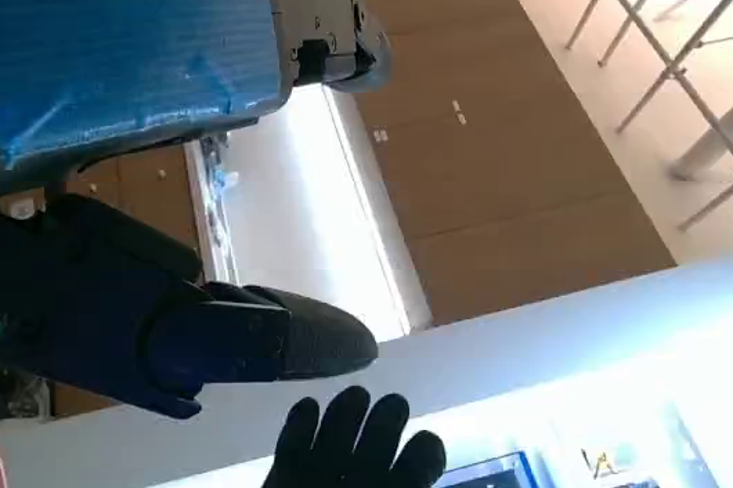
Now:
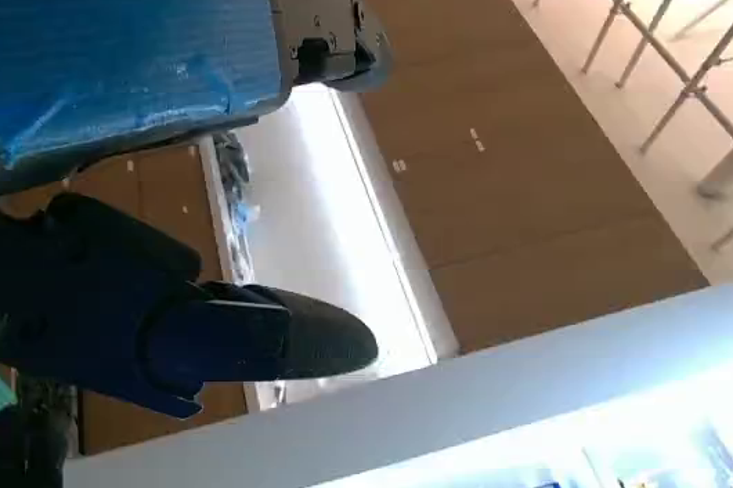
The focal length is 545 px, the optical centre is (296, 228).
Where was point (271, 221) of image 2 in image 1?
[250, 188]
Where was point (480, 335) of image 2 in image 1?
[455, 307]
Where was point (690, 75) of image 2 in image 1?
[672, 56]
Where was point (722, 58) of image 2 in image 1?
[703, 41]
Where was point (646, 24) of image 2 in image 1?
[632, 2]
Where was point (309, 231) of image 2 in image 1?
[287, 199]
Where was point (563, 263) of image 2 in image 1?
[538, 239]
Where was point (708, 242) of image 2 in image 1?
[677, 223]
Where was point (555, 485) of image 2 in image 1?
[520, 454]
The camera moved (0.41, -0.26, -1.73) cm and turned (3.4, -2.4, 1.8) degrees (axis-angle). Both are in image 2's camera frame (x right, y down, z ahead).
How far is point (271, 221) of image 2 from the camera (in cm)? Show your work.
Same point in image 1: (250, 188)
Lens distortion: small
Without the rotation = (250, 188) rotated by (-3.4, 2.4, -1.8) degrees = (272, 222)
Parallax in x = 272 - 271 = 1 px, too small to triangulate
Depth: about 239.1 cm
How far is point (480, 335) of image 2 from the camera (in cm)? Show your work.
Same point in image 1: (455, 307)
Lens distortion: small
Without the rotation = (455, 307) rotated by (-3.4, 2.4, -1.8) degrees = (485, 336)
Parallax in x = 485 - 480 = 5 px, too small to triangulate
Depth: about 168.4 cm
